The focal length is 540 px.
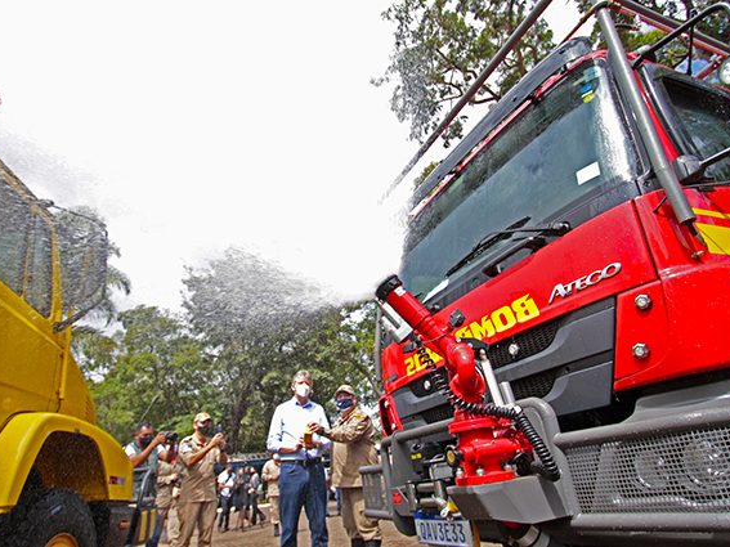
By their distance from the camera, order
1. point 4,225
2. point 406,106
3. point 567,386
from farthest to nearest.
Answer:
1. point 406,106
2. point 4,225
3. point 567,386

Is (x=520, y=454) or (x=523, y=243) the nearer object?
(x=520, y=454)

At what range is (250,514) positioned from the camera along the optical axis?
19.4 metres

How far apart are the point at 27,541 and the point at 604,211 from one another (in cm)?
317

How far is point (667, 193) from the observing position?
227 centimetres

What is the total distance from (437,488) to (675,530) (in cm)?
125

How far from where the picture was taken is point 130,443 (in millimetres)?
7268

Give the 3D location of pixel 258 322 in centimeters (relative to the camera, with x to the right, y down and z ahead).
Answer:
(-217, 99, 1092)

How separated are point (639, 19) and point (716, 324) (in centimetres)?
217

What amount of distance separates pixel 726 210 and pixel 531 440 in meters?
1.37

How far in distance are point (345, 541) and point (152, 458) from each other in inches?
174

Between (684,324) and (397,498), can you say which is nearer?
(684,324)

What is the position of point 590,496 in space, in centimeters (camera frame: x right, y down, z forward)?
(86, 85, 208)

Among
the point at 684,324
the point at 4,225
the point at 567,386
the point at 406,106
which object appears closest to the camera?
the point at 684,324

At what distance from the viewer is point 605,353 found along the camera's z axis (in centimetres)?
229

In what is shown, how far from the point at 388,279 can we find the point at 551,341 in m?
0.85

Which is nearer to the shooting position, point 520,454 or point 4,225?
point 520,454

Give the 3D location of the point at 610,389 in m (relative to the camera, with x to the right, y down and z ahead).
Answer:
(1.01, 0.48, 2.25)

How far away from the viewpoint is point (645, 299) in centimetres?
216

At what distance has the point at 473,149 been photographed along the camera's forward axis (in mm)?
3733

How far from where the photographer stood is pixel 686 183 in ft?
7.83

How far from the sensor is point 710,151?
113 inches

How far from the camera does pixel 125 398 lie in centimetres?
716
